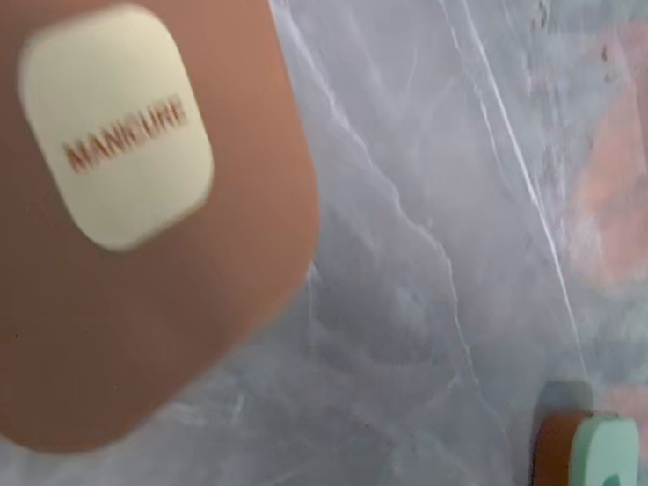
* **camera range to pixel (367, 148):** 23.3 centimeters.
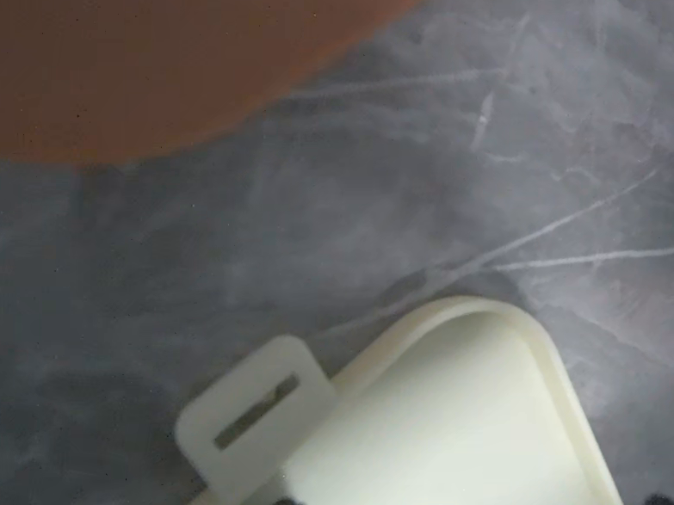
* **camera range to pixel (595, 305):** 13.7 centimeters.
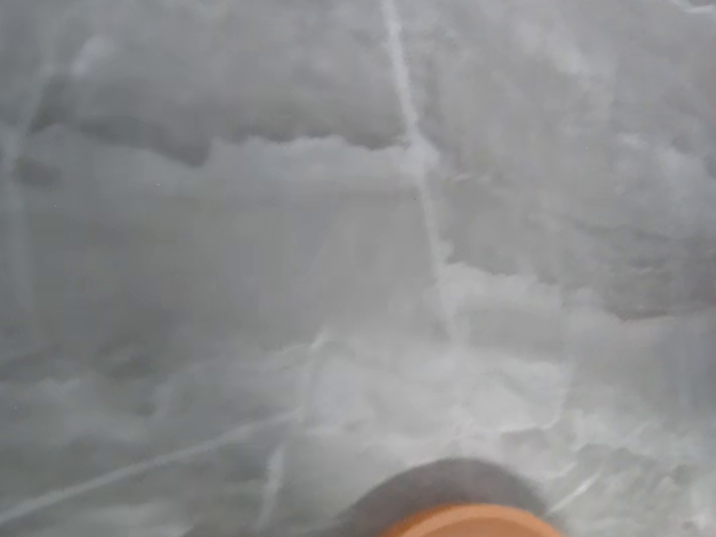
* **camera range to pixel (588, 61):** 12.7 centimeters.
